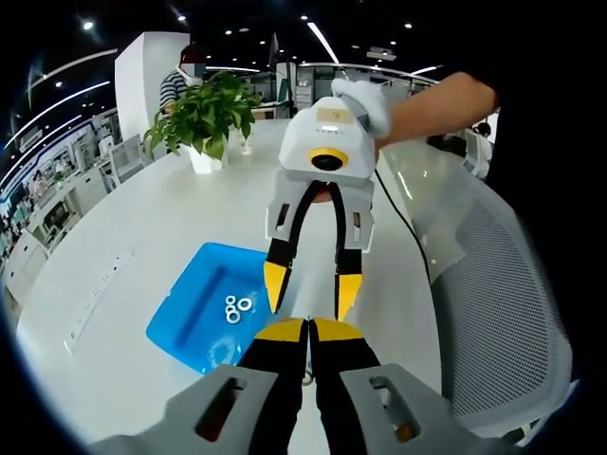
Looking through the camera, the spot at pixel column 432, row 80 is about 3845 millimeters away.
Looking through the camera, the spot at pixel column 438, row 357 is about 173 millimeters away.
Looking through the camera, the spot at pixel column 188, row 270 is about 229 millimeters away.
Looking through the camera, the spot at pixel column 225, row 137 is about 524 millimeters away.
